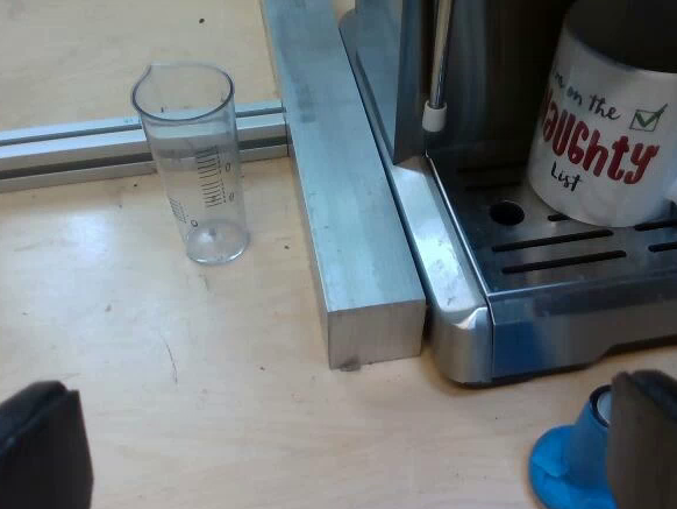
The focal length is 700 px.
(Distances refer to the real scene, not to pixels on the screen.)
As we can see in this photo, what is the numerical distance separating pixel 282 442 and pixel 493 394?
113mm

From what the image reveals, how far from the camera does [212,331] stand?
39.8cm

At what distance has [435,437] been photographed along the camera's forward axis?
35.2 centimetres

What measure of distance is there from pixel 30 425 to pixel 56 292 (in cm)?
34.1

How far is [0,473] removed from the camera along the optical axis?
0.094 meters

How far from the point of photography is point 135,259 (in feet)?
1.430

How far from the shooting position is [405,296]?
13.71 inches

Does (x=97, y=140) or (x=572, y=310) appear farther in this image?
(x=97, y=140)

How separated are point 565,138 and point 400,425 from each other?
164 mm

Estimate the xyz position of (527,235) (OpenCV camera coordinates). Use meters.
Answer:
(0.098, -0.010, 0.366)

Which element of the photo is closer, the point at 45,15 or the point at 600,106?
the point at 600,106

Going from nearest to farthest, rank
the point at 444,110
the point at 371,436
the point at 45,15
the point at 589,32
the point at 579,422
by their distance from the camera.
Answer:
1. the point at 579,422
2. the point at 589,32
3. the point at 371,436
4. the point at 444,110
5. the point at 45,15

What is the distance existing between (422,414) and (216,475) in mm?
107

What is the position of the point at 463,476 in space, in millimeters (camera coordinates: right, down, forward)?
(60, 107, 338)

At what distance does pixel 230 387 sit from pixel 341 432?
65 mm

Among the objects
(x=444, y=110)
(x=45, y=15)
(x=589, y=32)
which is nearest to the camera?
(x=589, y=32)

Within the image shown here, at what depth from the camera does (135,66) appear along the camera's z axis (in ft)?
1.884

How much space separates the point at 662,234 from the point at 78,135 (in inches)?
14.38

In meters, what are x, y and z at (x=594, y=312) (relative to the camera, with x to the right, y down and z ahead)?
(0.124, 0.028, 0.343)

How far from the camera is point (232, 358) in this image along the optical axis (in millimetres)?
386

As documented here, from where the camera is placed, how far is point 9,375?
1.251ft

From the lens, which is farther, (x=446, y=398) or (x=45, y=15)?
(x=45, y=15)

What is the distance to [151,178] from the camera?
0.484 metres
